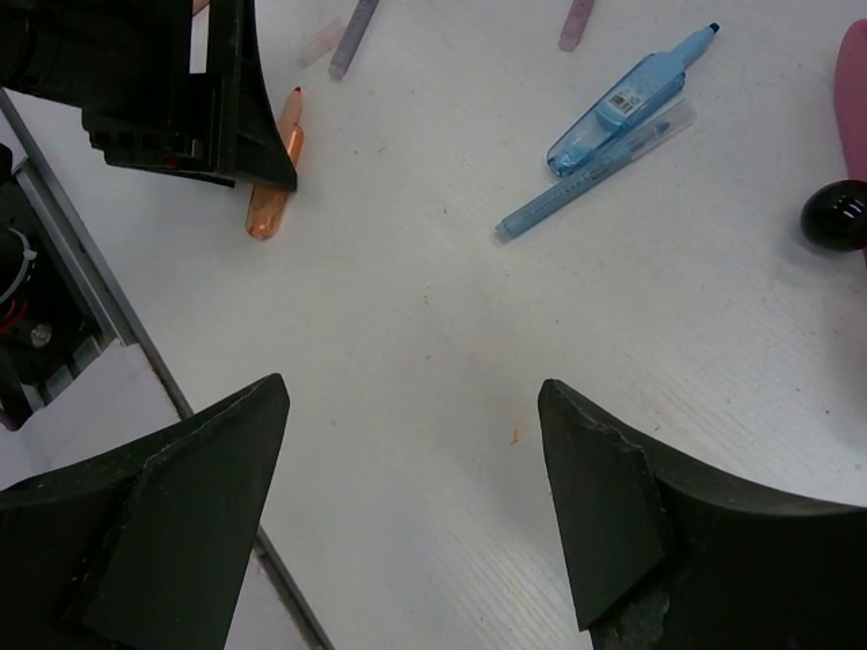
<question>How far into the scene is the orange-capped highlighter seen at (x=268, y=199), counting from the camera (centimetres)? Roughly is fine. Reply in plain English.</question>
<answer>Seen from the camera, the orange-capped highlighter seen at (x=268, y=199) lies at a depth of 35 cm.</answer>
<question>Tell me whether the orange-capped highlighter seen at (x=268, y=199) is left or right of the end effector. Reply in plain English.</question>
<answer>In the photo, the orange-capped highlighter seen at (x=268, y=199) is found to the left of the gripper.</answer>
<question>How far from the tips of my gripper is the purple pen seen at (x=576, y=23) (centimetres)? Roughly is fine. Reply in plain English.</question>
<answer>The distance from the fingertips to the purple pen seen at (x=576, y=23) is 28 cm.</answer>
